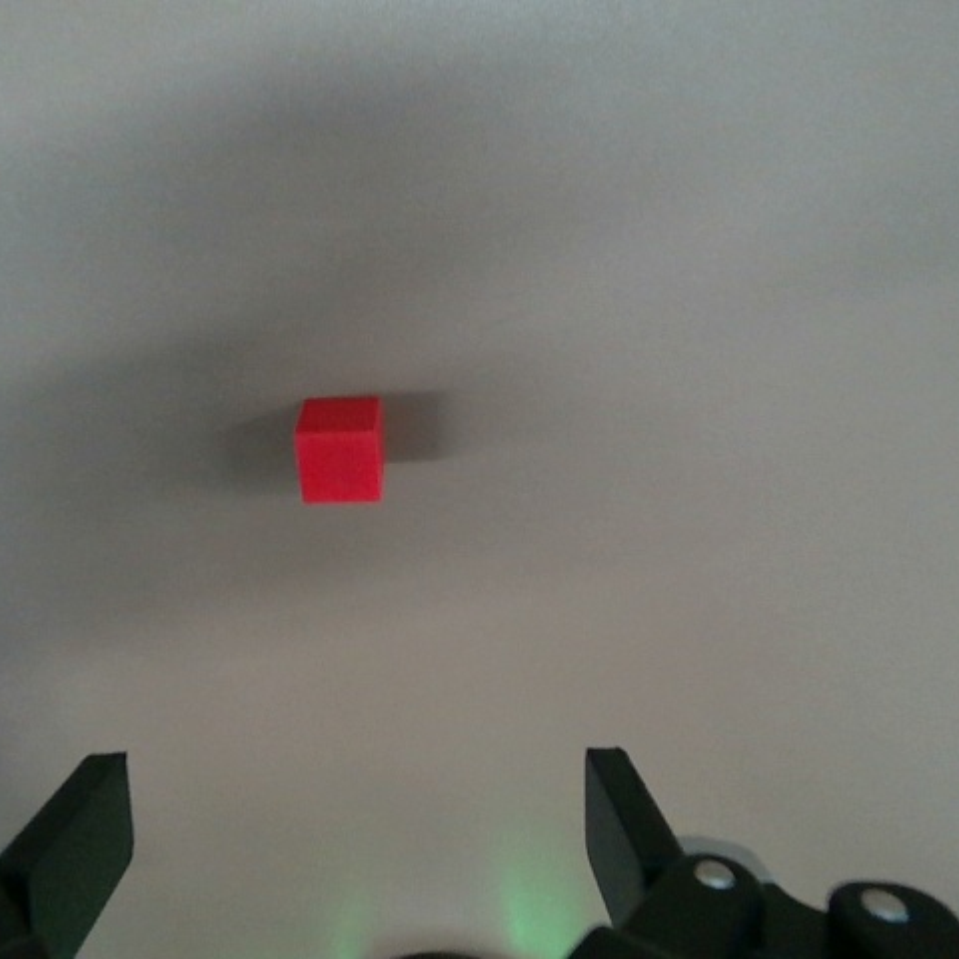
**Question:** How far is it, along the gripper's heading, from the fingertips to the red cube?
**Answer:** 0.174 m

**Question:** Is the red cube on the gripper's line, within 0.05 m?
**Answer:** no

